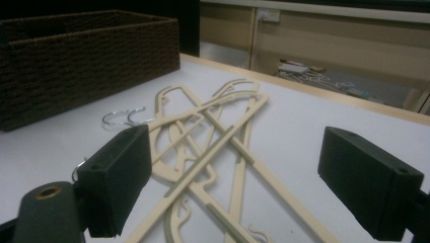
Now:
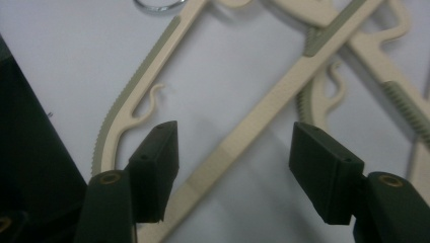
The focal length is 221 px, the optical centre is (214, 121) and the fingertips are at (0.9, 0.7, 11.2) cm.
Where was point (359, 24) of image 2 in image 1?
[192, 178]
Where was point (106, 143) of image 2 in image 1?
out of view
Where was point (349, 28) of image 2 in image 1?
[186, 181]
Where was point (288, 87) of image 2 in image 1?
[155, 214]
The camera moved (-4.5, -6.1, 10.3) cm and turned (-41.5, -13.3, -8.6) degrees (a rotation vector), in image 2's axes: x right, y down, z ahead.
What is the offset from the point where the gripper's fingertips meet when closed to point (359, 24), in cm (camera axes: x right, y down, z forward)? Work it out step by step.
Same point in image 1: (192, 178)
Lens distortion: small
With the camera's turn undone = (192, 178) rotated by (41.5, 13.3, 8.6) degrees = (251, 8)
Parallax in x = 251 - 359 = -108 px
Pixels from centre = 251 - 214 = 37 px
Depth = (focal length * move right - pixels from centre * move ahead) / parallax = (221 * (-4.5) - 37 * 10.3) / (-108) = (-994.5 - 381.1) / (-108) = -1375.6 / (-108) = 12.7 cm
Right of the camera = (x - centre x) * depth / focal length = (359 - 214) * 12.7 / 221 = 8.3 cm
Down from the camera = (y - centre y) * depth / focal length = (24 - 121) * 12.7 / 221 = -5.6 cm
Offset = (right, down, depth) - fingertips = (8.3, -5.6, 12.7) - (0.9, 0.7, 11.2) = (7.4, -6.3, 1.5) cm
Would closing now pinch that exact spot? no
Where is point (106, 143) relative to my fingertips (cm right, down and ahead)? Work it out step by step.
Same point in image 1: out of view, so can't triangulate
Depth by eye: about 12.6 cm
Right of the camera = (x - centre x) * depth / focal length = (106 - 214) * 12.6 / 221 = -6.2 cm
Down from the camera = (y - centre y) * depth / focal length = (143 - 121) * 12.6 / 221 = 1.3 cm
Offset = (right, down, depth) - fingertips = (-6.2, 1.3, 12.6) - (0.9, 0.7, 11.2) = (-7.1, 0.6, 1.4) cm
Would closing now pinch that exact spot? no
